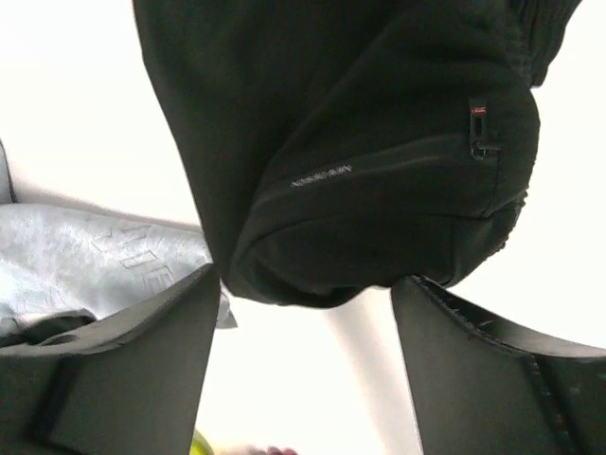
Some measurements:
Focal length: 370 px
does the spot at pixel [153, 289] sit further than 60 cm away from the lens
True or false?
false
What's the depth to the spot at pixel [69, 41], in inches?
Depth: 14.7 in.
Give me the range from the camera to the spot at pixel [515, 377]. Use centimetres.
Roughly 5.4 cm.
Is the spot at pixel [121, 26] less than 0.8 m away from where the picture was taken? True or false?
true
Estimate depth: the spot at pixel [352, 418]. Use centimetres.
Close to 35.2 cm.
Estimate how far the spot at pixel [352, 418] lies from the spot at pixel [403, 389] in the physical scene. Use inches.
roughly 2.7 in
